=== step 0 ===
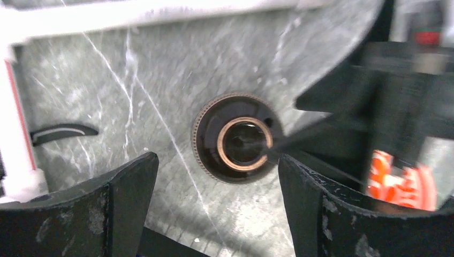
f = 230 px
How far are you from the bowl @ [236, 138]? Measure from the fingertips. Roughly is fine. Something like 0.08 m.
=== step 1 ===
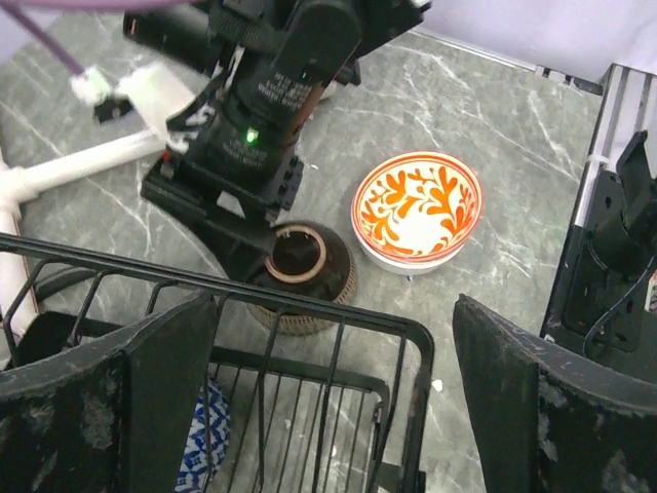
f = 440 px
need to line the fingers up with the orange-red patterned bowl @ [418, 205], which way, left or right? The answer is right.
